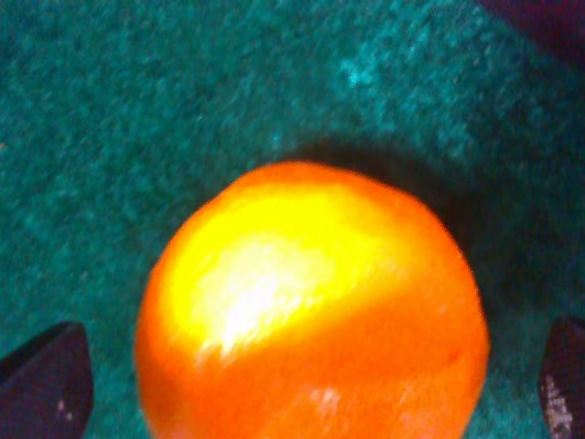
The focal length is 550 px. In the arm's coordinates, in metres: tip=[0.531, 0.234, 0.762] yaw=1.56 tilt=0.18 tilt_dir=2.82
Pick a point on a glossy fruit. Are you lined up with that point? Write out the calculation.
Glossy fruit: at (311, 302)
Going straight down, the gripper lands at: (312, 357)
Offset right in the picture ~ -0.001 m
Offset up in the picture ~ 0.021 m
Picture right, in the arm's axes = (cos(yaw), sin(yaw)) = (cos(1.56), sin(1.56)) = (0.011, 1.000)
Picture up, in the arm's axes = (-sin(yaw), cos(yaw)) = (-1.000, 0.011)
Move = offset right * picture right + offset up * picture up = -0.001 * (0.011, 1.000) + 0.021 * (-1.000, 0.011) = (-0.021, -0.001) m
Goal = tip + move = (0.531, 0.234) + (-0.021, -0.001) = (0.510, 0.233) m
Length of the move = sqrt((-0.021)**2 + (-0.001)**2) = 0.021 m
Lined up (within 0.02 m)? 0.021 >= 0.02, so no
